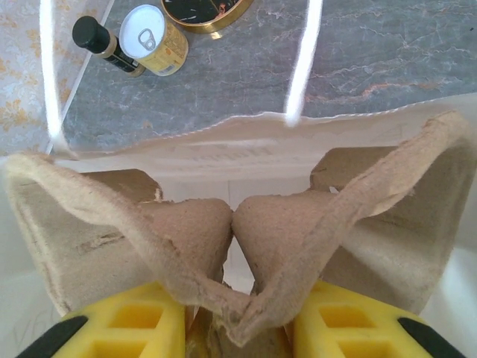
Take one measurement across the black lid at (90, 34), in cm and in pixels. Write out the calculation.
Physical size ≈ 3.7 cm
Edges: (84, 48), (97, 22)
Size in pixels = √((97 − 84)² + (48 − 22)²) = 29 px
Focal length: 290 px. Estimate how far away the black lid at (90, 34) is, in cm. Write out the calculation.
Distance = focal length × physical size / size in pixels = 290 × 3.7 / 29 = 37.0 cm
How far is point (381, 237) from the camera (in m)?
0.11
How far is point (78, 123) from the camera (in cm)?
49.9
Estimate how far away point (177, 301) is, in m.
0.07
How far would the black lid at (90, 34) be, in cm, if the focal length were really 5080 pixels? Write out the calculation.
Distance = focal length × physical size / size in pixels = 5080 × 3.7 / 29 = 648.1 cm
